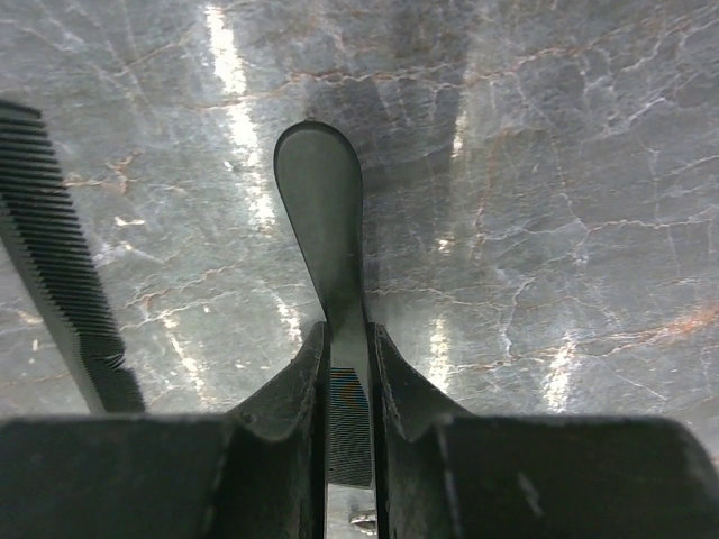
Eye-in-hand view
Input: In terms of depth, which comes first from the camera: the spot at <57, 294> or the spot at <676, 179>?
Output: spot at <676, 179>
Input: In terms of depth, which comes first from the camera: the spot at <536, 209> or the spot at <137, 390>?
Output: spot at <536, 209>
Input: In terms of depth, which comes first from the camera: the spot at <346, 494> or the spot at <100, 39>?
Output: spot at <100, 39>
